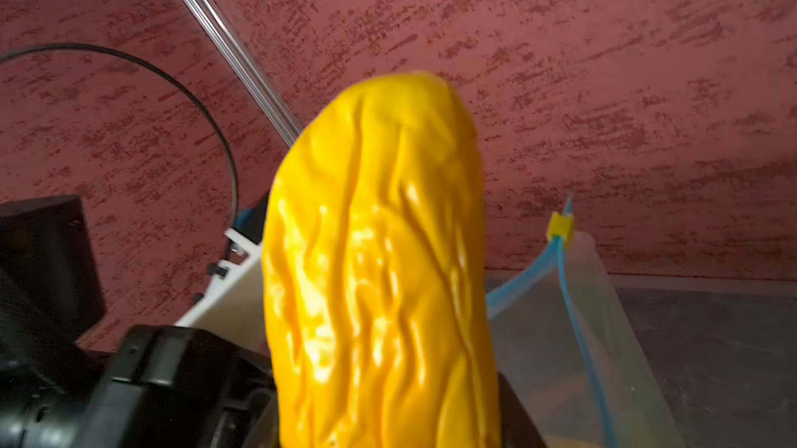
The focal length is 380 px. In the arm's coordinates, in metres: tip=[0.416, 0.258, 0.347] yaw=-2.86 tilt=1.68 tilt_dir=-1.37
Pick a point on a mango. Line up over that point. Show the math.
Mango: pixel (376, 294)
Spot straight below the gripper: (398, 400)
Gap right in the picture ≈ 0.018 m, after correcting for the viewing angle (in raw pixels, the point is left of the landing spot)
Gap up in the picture ≈ -0.014 m, after correcting for the viewing angle (in raw pixels, the point is above the landing spot)
Picture right, in the arm's axes = (cos(yaw), sin(yaw)) = (cos(-2.86), sin(-2.86)) = (-0.961, -0.278)
Picture up, in the arm's axes = (-sin(yaw), cos(yaw)) = (0.278, -0.961)
Move = gap right · picture right + gap up · picture up = 0.018 · (-0.961, -0.278) + (-0.014) · (0.278, -0.961) = (-0.021, 0.008) m
Target = tip + move = (0.416, 0.258) + (-0.021, 0.008) = (0.395, 0.266) m
Length of the move = √((-0.021)² + 0.008²) = 0.022 m
Lined up to begin with (within 0.02 m)? 0.022 ≥ 0.02, so no
